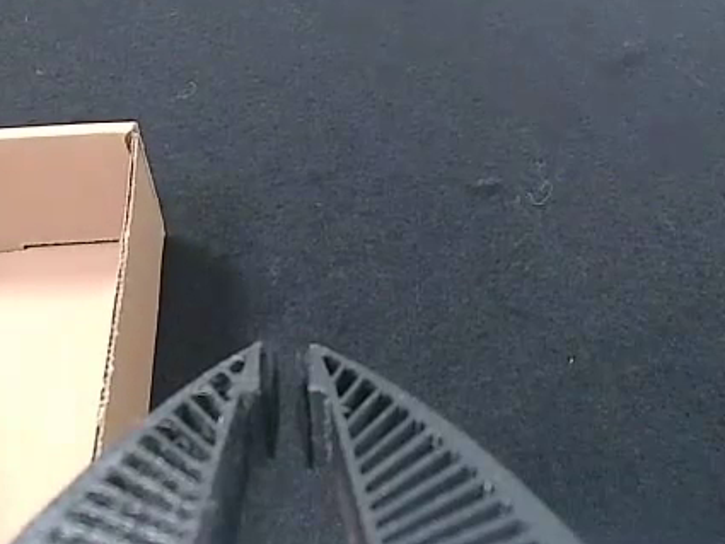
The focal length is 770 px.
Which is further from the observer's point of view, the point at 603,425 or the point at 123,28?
the point at 123,28

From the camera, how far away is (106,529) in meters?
0.10

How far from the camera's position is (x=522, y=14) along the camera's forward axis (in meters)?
0.33

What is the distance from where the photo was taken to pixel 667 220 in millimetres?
263

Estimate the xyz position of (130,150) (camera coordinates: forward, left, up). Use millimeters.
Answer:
(225, 68, 36)

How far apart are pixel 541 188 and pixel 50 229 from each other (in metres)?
0.17

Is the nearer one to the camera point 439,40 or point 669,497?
point 669,497

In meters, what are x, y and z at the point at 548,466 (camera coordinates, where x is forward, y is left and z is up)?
(0.213, -0.050, -0.052)

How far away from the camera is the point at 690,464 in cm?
21.3

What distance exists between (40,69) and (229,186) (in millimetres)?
108

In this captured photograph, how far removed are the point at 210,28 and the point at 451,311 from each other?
173mm

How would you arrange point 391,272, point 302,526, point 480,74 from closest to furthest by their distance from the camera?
point 302,526
point 391,272
point 480,74

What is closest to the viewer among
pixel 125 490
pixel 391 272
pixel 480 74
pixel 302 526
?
pixel 125 490

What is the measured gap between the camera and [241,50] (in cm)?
31.9

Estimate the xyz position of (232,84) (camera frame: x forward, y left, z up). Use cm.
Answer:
(30.7, 5.2, 7.5)

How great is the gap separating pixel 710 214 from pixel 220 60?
19.4 centimetres

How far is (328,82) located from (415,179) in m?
0.06

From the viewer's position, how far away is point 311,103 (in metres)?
0.30

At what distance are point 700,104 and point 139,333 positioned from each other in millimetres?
222

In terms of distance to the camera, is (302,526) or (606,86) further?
(606,86)

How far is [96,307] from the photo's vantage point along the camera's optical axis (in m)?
0.24

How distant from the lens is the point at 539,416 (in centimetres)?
22.1

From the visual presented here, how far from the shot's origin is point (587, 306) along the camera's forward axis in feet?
0.80
